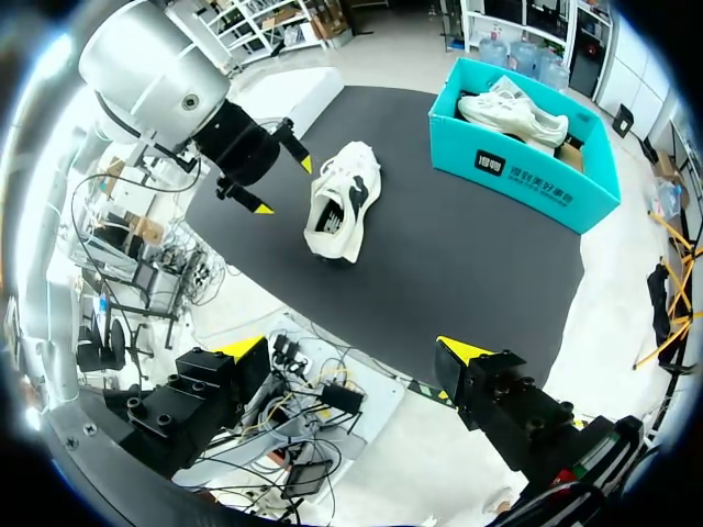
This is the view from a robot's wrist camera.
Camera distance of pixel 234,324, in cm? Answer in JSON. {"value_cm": 142.9}
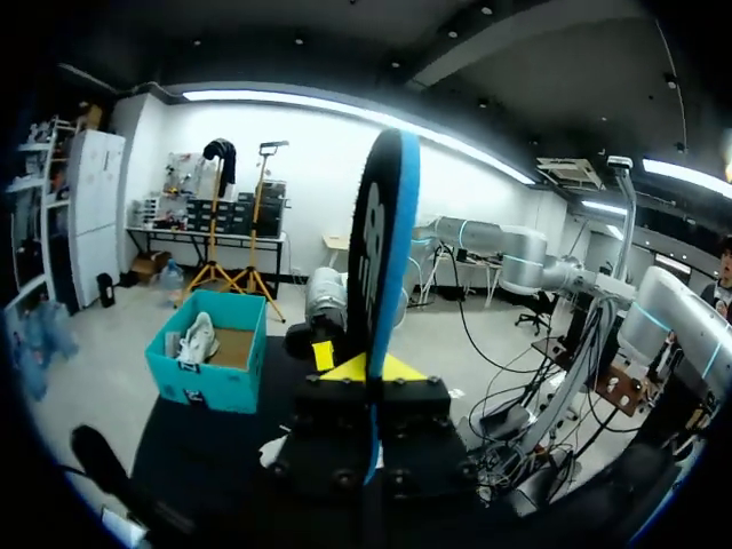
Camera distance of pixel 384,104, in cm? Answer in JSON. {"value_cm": 283.5}
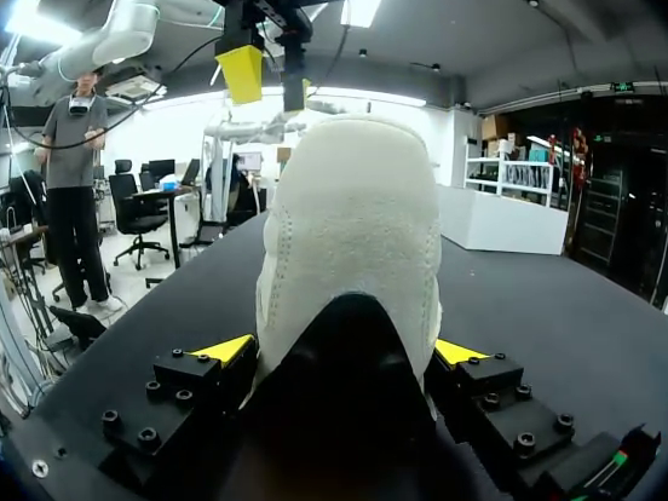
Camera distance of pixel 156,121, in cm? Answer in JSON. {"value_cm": 391.3}
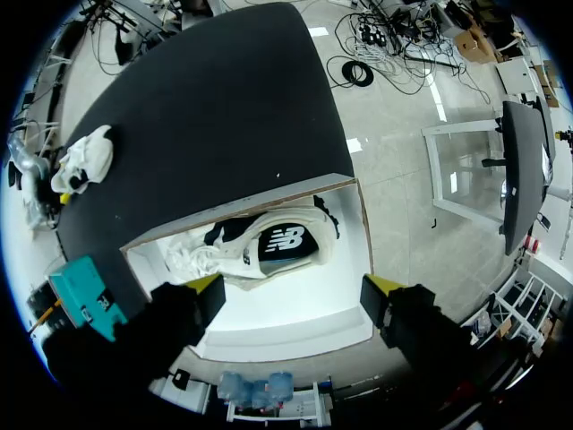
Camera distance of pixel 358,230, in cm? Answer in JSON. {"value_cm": 23.3}
